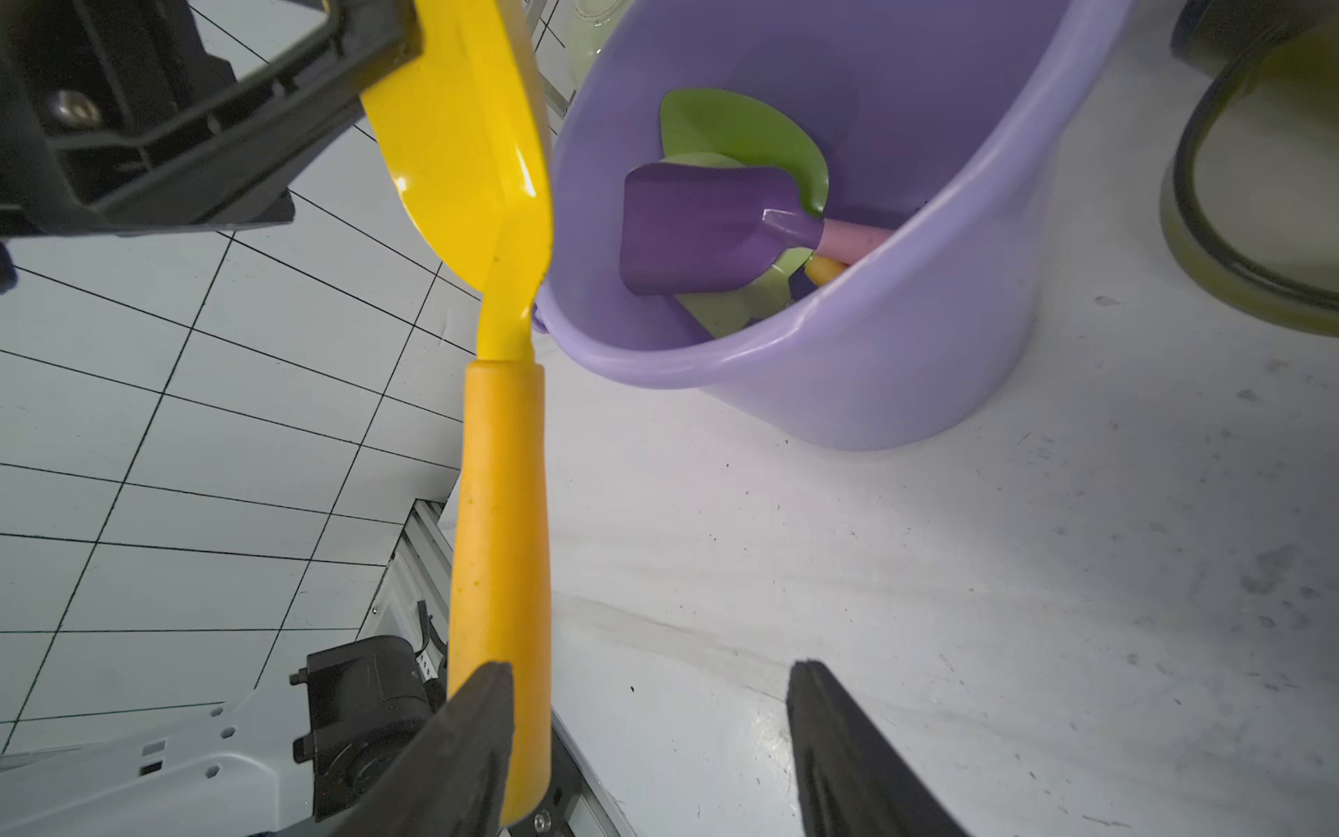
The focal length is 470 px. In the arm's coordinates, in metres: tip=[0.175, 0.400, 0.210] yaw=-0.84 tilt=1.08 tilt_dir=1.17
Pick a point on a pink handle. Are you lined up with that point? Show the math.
Pink handle: at (853, 242)
Going straight down, the gripper lands at: (899, 678)
Error right in the image ≈ 0.036 m (measured parallel to the ground, though from here the point appears left of the landing spot)
Error up in the image ≈ 0.183 m
Image right, in the arm's axes = (cos(yaw), sin(yaw)) = (cos(-0.84), sin(-0.84)) = (0.667, -0.745)
Image up, in the arm's axes = (-sin(yaw), cos(yaw)) = (0.745, 0.667)
Move = error right · image right + error up · image up = 0.036 · (0.667, -0.745) + 0.183 · (0.745, 0.667) = (0.160, 0.095) m
Goal = tip + move = (0.175, 0.400) + (0.160, 0.095) = (0.335, 0.495) m
Length of the move = √(0.160² + 0.095²) = 0.186 m
Lined up (within 0.02 m)? 0.186 ≥ 0.02, so no
